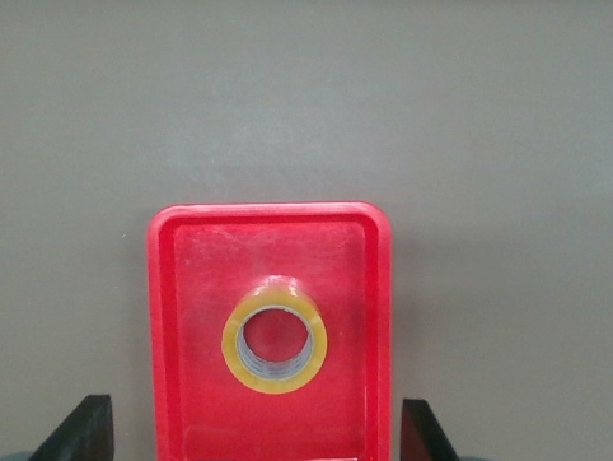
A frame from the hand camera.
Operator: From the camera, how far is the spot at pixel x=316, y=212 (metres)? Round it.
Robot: around 0.54 meters
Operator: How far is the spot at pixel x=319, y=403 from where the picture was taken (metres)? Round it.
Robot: around 0.58 meters
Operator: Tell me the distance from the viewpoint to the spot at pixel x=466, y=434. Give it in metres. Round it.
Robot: around 0.59 meters
